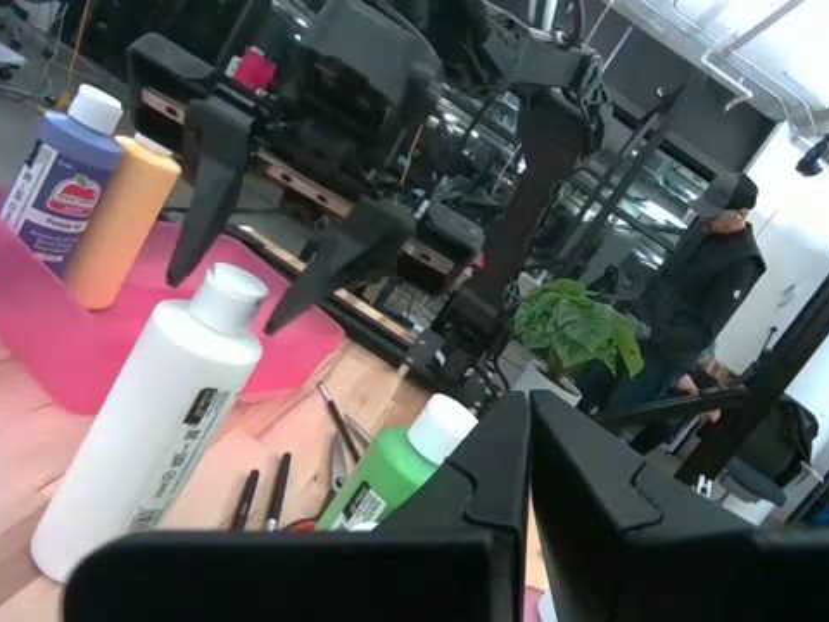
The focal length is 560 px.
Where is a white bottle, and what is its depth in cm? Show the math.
Pixel: (194, 356)
Edges: (105, 401), (200, 454)
Span in pixels = √((200 - 105)² + (454 - 401)²) = 109 px
Physical span ≈ 4.6 cm
Distance from the camera = focal length · physical span / span in pixels = 560 · 4.6 / 109 = 23.6 cm
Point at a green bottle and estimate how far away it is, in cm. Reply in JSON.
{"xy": [408, 450], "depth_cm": 25.6}
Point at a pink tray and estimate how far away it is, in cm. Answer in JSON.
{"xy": [71, 342], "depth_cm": 33.5}
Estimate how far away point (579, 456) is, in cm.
7.6
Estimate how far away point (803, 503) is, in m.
3.580
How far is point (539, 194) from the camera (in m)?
0.641
